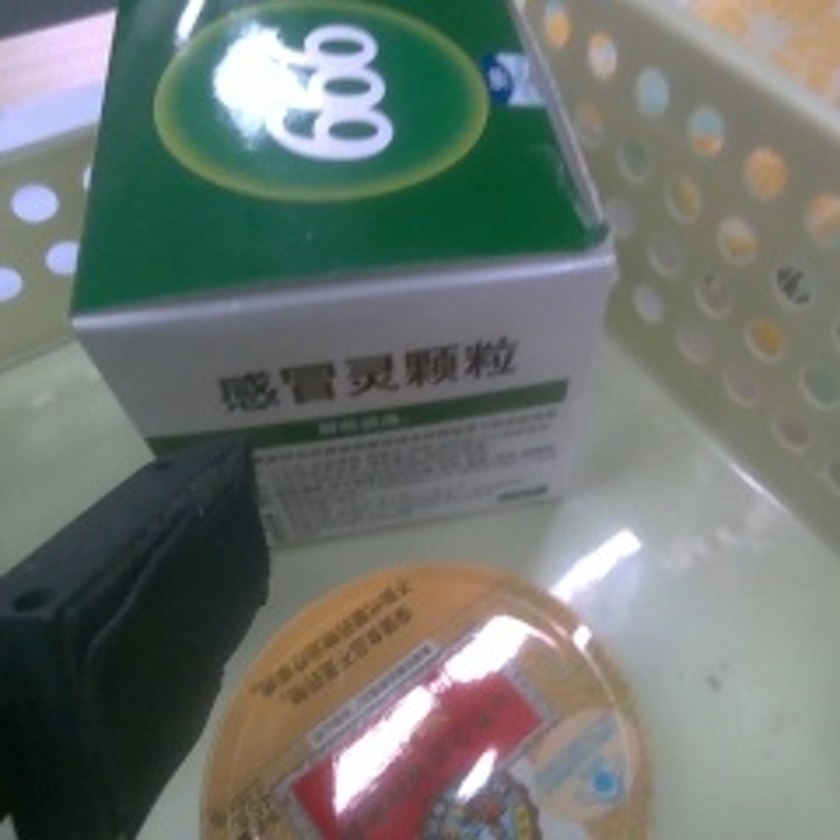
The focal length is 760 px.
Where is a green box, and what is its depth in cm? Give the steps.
Pixel: (337, 225)
Edge pixels: (78, 273), (614, 273)
Size in pixels = 614 - 78 = 536 px
Actual size ≈ 7.6 cm
Depth = focal length · actual size / size in pixels = 760 · 7.6 / 536 = 10.8 cm
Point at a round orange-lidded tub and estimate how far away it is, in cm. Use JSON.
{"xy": [428, 719], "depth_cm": 12.2}
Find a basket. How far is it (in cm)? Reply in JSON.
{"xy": [831, 299], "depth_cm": 14.1}
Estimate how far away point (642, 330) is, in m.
0.189
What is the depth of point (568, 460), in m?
0.159
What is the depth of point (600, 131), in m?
0.169
